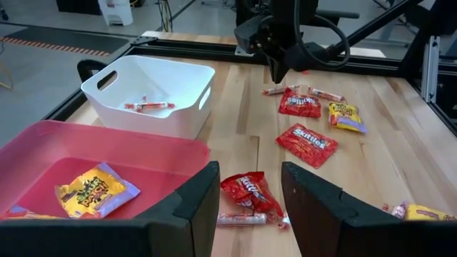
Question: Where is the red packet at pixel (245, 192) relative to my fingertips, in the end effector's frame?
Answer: 9 mm to the right, 124 mm down and 160 mm forward

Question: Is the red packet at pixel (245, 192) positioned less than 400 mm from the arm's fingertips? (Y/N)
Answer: Y

